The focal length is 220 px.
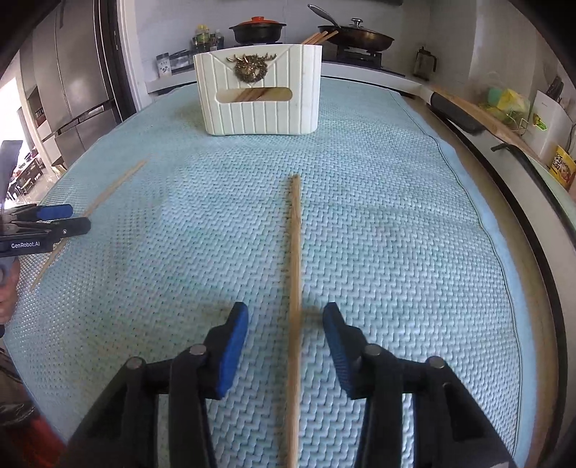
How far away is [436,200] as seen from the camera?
0.191 metres

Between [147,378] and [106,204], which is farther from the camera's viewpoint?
[106,204]

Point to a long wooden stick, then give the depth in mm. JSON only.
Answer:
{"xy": [295, 258], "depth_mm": 150}

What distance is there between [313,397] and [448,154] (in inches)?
14.68

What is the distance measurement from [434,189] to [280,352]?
22.9 centimetres

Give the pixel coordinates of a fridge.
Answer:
(72, 83)

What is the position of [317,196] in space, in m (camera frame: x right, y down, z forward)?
(0.029, -0.047, 0.192)

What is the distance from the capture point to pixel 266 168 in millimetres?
216

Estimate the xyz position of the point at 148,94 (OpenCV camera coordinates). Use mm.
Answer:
(-566, -644, 622)

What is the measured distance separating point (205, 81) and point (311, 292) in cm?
27.4

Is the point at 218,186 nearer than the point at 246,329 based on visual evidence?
No

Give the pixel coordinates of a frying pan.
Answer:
(356, 36)

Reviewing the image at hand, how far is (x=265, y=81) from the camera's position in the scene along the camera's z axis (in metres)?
0.205

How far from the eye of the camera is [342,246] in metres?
0.157

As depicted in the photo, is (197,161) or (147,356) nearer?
(147,356)

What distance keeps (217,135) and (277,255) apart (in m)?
0.226

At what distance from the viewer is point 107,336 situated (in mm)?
110

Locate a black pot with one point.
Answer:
(257,30)

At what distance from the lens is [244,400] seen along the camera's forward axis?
0.317 feet

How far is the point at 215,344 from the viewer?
8.0 centimetres

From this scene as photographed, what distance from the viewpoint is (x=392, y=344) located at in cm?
11.3
